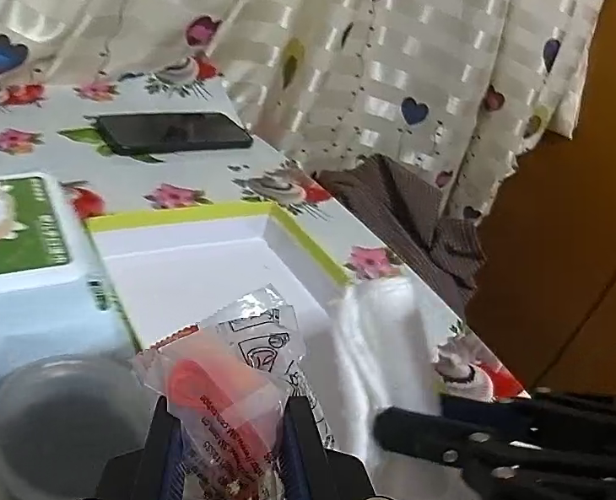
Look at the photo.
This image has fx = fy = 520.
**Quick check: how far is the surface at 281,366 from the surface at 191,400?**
2.9 cm

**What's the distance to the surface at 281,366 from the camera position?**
13.1 cm

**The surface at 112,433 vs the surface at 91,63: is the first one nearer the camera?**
yes

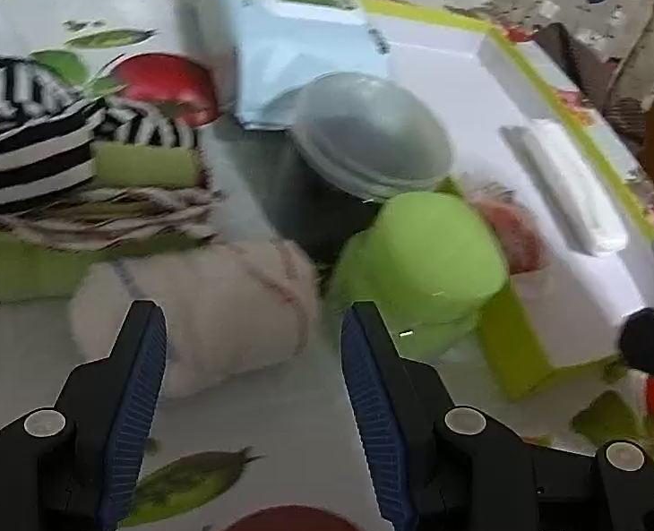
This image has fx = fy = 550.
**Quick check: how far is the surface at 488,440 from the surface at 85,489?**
6.0 cm

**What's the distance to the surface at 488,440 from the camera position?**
8.1 cm

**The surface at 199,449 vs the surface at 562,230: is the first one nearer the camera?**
yes

